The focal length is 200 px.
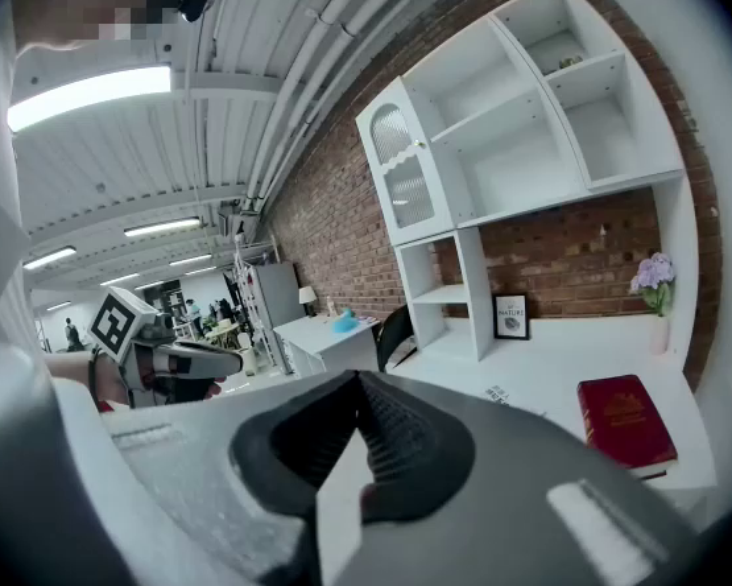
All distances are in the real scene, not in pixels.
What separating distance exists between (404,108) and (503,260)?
0.76 metres

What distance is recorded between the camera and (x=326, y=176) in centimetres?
158.3

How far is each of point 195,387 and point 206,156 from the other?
2.90m

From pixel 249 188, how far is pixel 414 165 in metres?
2.42

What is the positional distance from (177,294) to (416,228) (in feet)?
15.37

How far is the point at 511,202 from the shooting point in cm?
64.7

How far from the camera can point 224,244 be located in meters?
3.57

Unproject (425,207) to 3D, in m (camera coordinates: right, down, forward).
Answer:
(0.224, -0.314, 0.692)

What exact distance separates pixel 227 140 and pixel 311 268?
181.8cm

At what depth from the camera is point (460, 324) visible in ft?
3.17

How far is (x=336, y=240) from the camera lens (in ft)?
5.70

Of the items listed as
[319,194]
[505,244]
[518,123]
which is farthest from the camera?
[319,194]

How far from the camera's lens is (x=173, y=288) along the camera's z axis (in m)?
3.08

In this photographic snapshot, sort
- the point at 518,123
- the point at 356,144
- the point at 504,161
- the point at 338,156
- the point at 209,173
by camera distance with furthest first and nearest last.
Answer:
the point at 209,173
the point at 338,156
the point at 356,144
the point at 504,161
the point at 518,123

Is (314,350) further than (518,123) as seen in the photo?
Yes

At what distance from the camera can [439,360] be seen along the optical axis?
79.8 cm

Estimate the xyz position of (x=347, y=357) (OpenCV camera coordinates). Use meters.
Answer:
(-0.129, 0.460, 1.406)

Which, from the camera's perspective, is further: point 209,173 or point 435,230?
point 209,173

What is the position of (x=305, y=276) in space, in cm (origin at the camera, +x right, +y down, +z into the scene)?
(-77.7, -20.6, 248.4)

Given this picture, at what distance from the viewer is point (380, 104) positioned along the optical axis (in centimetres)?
64.0

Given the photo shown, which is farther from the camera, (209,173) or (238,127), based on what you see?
(209,173)

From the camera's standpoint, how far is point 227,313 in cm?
339.1

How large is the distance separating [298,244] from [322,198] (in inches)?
33.86
